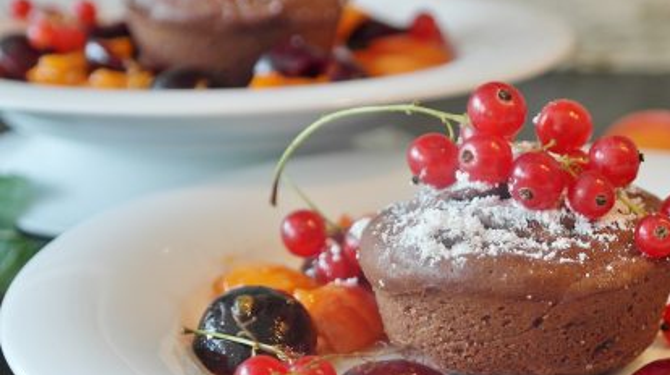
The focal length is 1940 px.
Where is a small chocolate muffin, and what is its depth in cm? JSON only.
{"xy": [515, 285], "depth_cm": 41.8}
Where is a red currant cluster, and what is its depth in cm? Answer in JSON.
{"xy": [552, 167], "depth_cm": 42.2}
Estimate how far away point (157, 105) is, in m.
0.526
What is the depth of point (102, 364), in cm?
40.4
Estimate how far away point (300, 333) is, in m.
0.438
